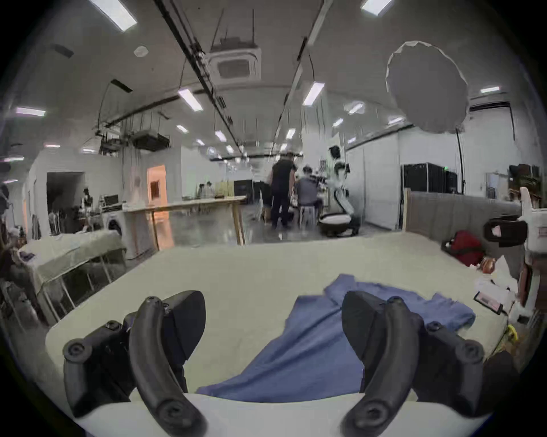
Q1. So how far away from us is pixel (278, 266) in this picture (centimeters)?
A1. approximately 77.5 centimeters

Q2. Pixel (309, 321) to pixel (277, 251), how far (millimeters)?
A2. approximately 606 millimeters

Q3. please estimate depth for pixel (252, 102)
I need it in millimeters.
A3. approximately 6208 millimeters

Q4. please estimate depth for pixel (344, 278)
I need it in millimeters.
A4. approximately 605 millimeters

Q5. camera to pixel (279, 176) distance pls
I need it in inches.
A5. approximately 116.8 inches

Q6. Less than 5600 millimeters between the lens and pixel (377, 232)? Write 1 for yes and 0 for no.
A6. 1

